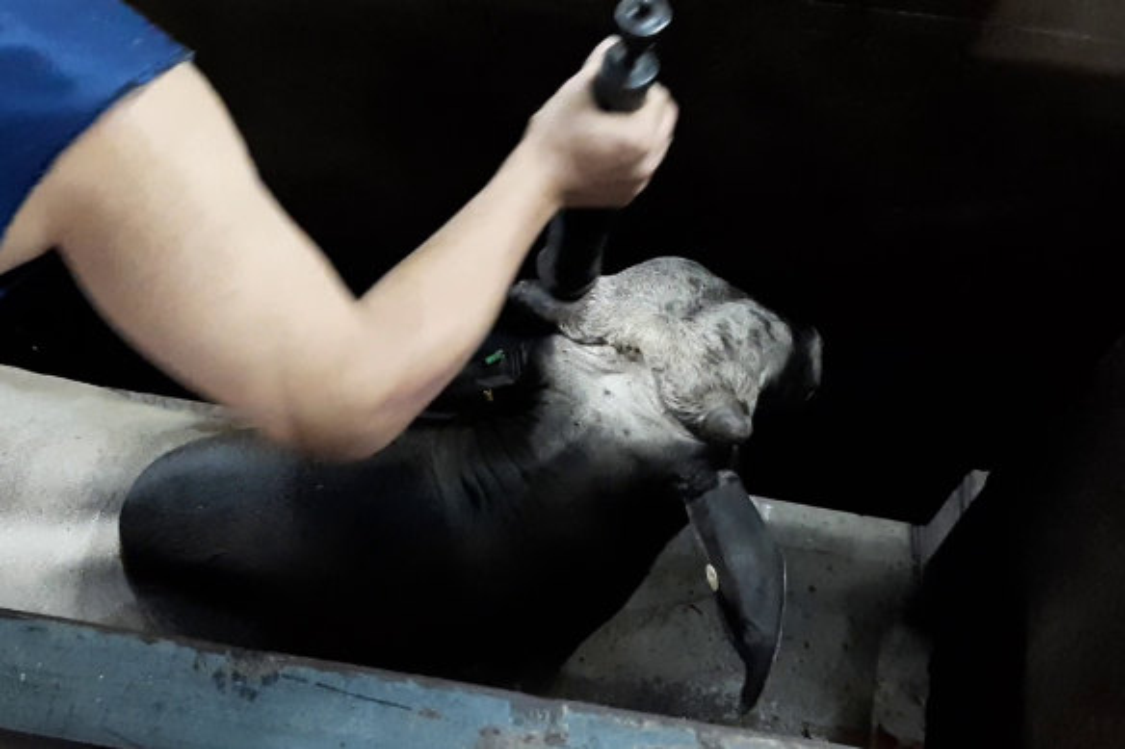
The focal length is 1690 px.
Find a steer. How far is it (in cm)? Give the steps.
Position in the image: (478, 490)
Opposite edges: (155, 622), (819, 362)
Apparent size = √((819 − 155)² + (622 − 362)²) = 713 px
Physical size ≈ 72.0 cm
Distance from the camera = focal length × physical size ÷ apparent size = 1690 × 72.0 ÷ 713 = 170.7 cm
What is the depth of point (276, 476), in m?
1.729
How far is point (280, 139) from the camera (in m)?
2.063
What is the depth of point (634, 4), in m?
1.342
